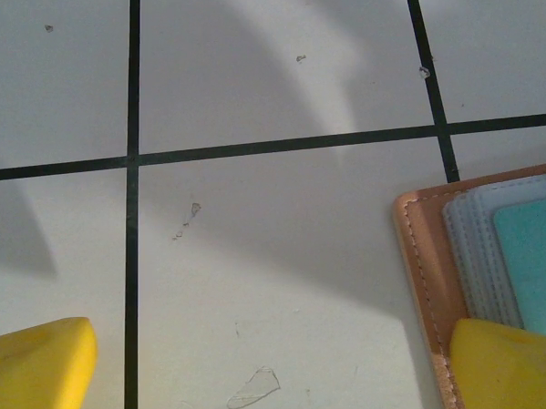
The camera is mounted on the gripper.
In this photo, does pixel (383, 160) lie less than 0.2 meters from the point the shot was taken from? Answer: Yes.
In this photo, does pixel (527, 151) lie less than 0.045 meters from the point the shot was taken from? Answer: No.
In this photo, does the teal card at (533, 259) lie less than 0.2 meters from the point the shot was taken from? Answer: Yes.
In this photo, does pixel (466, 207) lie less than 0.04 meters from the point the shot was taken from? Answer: No.
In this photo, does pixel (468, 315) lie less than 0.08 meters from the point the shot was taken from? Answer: No.
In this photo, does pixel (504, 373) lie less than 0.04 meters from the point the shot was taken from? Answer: No.
